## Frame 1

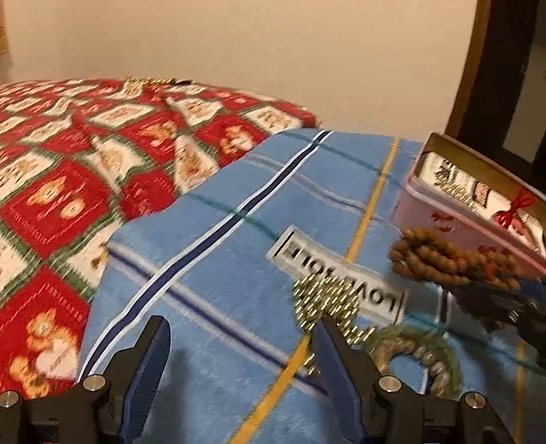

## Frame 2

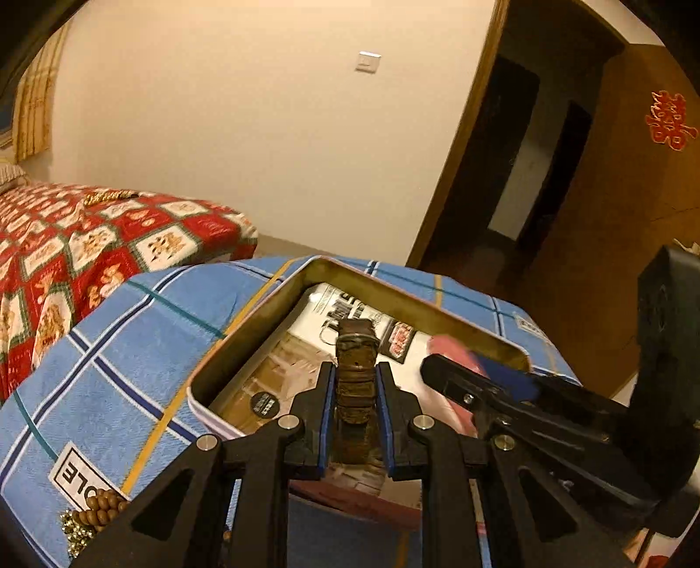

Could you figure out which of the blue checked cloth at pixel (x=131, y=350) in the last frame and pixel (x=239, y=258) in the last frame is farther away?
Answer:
pixel (x=239, y=258) in the last frame
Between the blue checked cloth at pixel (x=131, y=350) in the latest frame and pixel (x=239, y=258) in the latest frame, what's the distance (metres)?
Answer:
0.312
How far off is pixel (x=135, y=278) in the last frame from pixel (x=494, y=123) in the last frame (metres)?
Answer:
2.879
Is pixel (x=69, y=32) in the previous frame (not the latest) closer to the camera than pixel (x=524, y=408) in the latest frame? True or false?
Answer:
false
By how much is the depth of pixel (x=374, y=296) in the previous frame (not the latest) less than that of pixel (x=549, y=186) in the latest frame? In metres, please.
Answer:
1.934
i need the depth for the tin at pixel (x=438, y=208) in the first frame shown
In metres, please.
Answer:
0.217
